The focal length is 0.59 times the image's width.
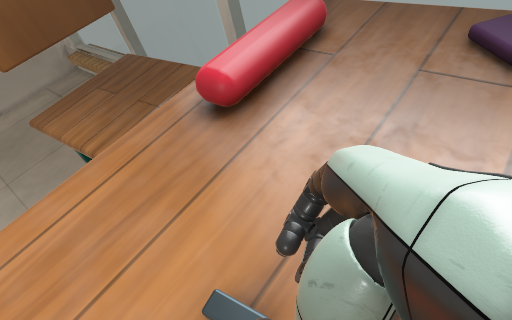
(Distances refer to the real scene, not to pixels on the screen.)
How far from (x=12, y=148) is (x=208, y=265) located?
219.0 centimetres

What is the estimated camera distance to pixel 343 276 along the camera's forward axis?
8.3cm

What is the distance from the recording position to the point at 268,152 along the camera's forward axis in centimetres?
34.8

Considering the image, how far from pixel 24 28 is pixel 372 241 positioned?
1.23m

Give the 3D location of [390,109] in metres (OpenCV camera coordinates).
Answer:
(0.157, -0.059, 0.356)

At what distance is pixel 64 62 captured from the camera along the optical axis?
2412mm

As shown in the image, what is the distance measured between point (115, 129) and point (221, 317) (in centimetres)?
83.3

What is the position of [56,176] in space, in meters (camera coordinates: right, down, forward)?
(-1.056, 0.087, 1.616)

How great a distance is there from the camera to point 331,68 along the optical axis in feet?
1.43

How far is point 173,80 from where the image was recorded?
104.7 cm

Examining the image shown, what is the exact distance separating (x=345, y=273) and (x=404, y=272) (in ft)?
0.07

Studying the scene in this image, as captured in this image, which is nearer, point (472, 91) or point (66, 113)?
point (472, 91)

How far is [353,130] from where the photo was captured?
34.5 centimetres

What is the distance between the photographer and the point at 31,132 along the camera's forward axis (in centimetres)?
197.3

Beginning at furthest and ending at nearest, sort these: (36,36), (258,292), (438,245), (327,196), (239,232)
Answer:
(36,36), (239,232), (258,292), (327,196), (438,245)

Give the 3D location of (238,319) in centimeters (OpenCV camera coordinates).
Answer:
(-1.2, 10.9, 20.9)

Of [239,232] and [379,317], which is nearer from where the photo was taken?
[379,317]

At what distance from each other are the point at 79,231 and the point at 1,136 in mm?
2267

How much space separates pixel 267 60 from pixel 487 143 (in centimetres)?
27.0

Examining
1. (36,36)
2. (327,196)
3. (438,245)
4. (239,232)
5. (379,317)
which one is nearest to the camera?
(438,245)

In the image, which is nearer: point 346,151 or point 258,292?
point 346,151

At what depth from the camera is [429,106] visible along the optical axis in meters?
0.35

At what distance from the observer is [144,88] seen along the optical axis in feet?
3.44
